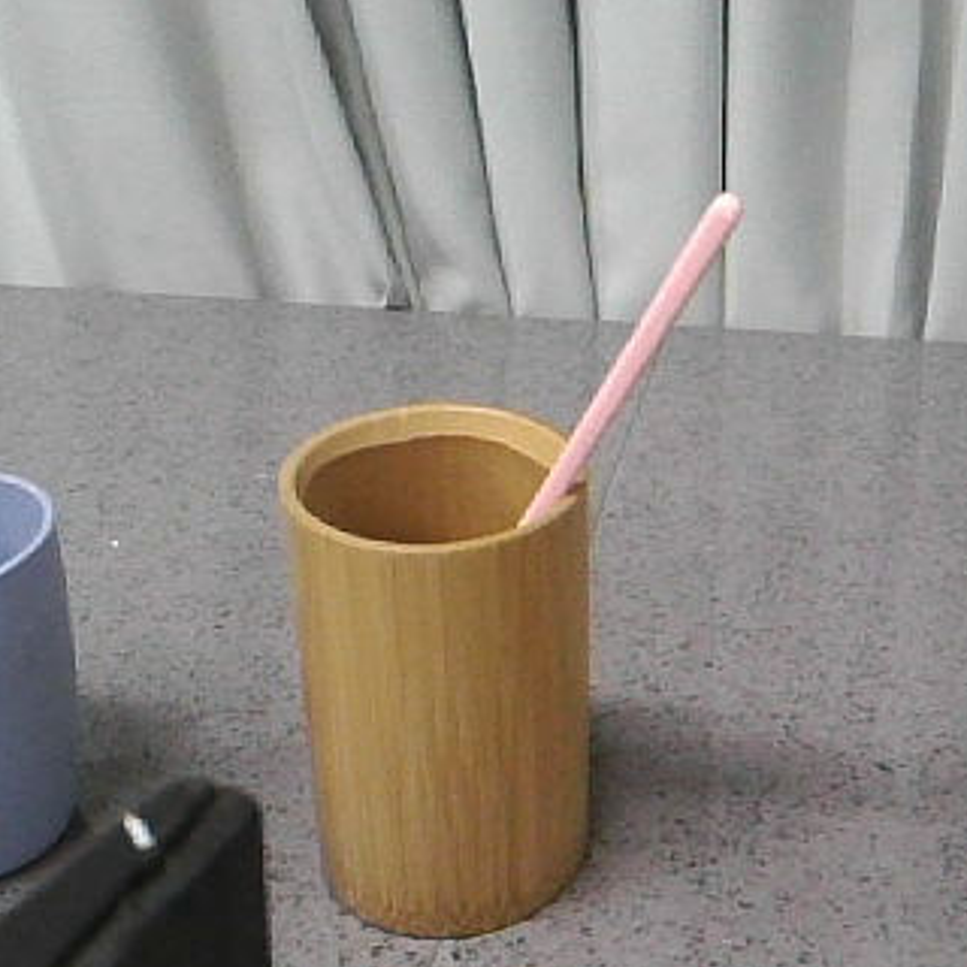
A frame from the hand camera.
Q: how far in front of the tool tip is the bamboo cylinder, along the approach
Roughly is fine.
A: about 24 cm
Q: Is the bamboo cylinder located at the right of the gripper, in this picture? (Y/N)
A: N
